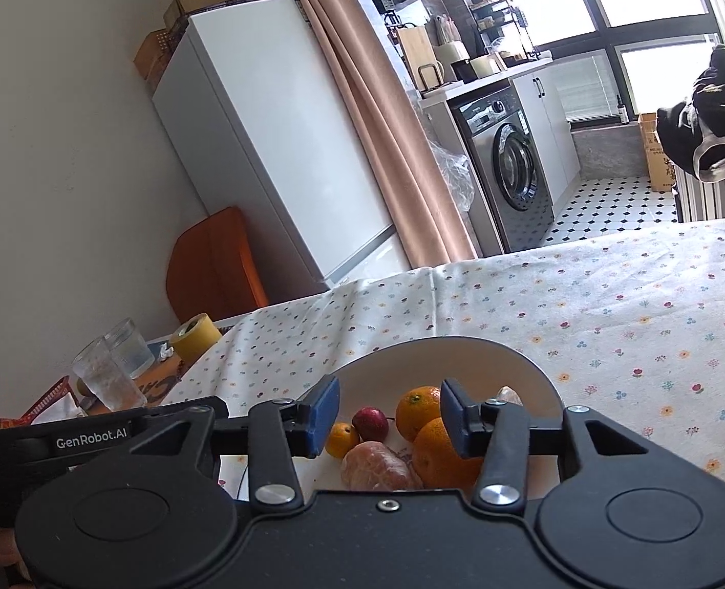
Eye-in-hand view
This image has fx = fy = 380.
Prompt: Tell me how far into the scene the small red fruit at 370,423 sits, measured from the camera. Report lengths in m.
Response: 0.248

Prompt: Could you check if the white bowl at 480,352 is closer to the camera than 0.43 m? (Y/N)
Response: Y

